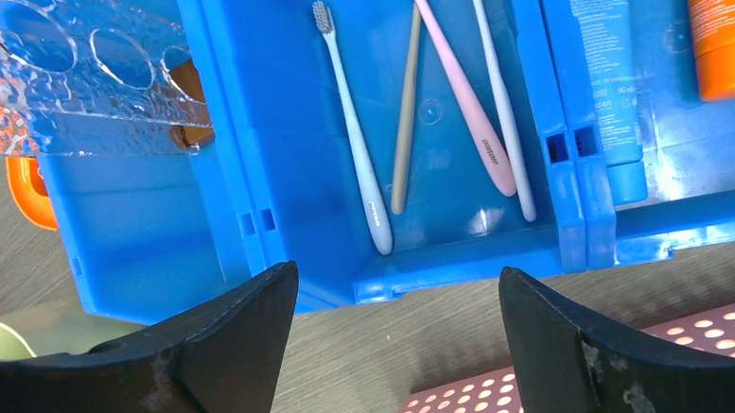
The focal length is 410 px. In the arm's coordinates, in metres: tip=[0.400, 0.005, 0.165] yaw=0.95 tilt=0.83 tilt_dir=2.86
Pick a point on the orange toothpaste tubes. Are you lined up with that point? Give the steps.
Orange toothpaste tubes: pixel (727, 48)
Going straight down, the gripper lands at: (470, 230)
Error right in the picture ≈ 0.134 m
Error up in the picture ≈ 0.100 m
Picture right, in the arm's axes = (cos(yaw), sin(yaw)) = (cos(0.95), sin(0.95)) = (0.582, 0.813)
Picture up, in the arm's axes = (-sin(yaw), cos(yaw)) = (-0.813, 0.582)
Move = error right × picture right + error up × picture up = 0.134 × (0.582, 0.813) + 0.100 × (-0.813, 0.582) = (-0.003, 0.167) m
Goal = tip + move = (0.400, 0.005) + (-0.003, 0.167) = (0.397, 0.172) m
Length of the move = √((-0.003)² + 0.167²) = 0.167 m
Lined up (within 0.02 m)? 0.167 ≥ 0.02, so no
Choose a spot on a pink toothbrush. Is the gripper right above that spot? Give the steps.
Pink toothbrush: pixel (487, 151)
Going straight down, the gripper lands at: (470, 230)
Error right in the picture ≈ 0.012 m
Error up in the picture ≈ 0.053 m
Picture right, in the arm's axes = (cos(yaw), sin(yaw)) = (cos(0.95), sin(0.95)) = (0.582, 0.813)
Picture up, in the arm's axes = (-sin(yaw), cos(yaw)) = (-0.813, 0.582)
Move = error right × picture right + error up × picture up = 0.012 × (0.582, 0.813) + 0.053 × (-0.813, 0.582) = (-0.036, 0.041) m
Goal = tip + move = (0.400, 0.005) + (-0.036, 0.041) = (0.364, 0.046) m
Length of the move = √((-0.036)² + 0.041²) = 0.055 m
Lined up (within 0.02 m)? 0.055 ≥ 0.02, so no
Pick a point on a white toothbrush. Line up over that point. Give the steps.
White toothbrush: pixel (505, 113)
Going straight down, the gripper lands at: (470, 230)
Error right in the picture ≈ 0.023 m
Error up in the picture ≈ 0.077 m
Picture right, in the arm's axes = (cos(yaw), sin(yaw)) = (cos(0.95), sin(0.95)) = (0.582, 0.813)
Picture up, in the arm's axes = (-sin(yaw), cos(yaw)) = (-0.813, 0.582)
Move = error right × picture right + error up × picture up = 0.023 × (0.582, 0.813) + 0.077 × (-0.813, 0.582) = (-0.049, 0.064) m
Goal = tip + move = (0.400, 0.005) + (-0.049, 0.064) = (0.351, 0.069) m
Length of the move = √((-0.049)² + 0.064²) = 0.081 m
Lined up already (within 0.02 m)? 0.081 ≥ 0.02, so no
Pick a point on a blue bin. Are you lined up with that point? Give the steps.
Blue bin: pixel (143, 227)
Going straight down, the gripper lands at: (470, 230)
Error right in the picture ≈ -0.229 m
Error up in the picture ≈ -0.001 m
Picture right, in the arm's axes = (cos(yaw), sin(yaw)) = (cos(0.95), sin(0.95)) = (0.582, 0.813)
Picture up, in the arm's axes = (-sin(yaw), cos(yaw)) = (-0.813, 0.582)
Move = error right × picture right + error up × picture up = -0.229 × (0.582, 0.813) + (-0.001) × (-0.813, 0.582) = (-0.132, -0.187) m
Goal = tip + move = (0.400, 0.005) + (-0.132, -0.187) = (0.268, -0.182) m
Length of the move = √((-0.132)² + (-0.187)²) = 0.229 m
Lined up (within 0.02 m)? 0.229 ≥ 0.02, so no
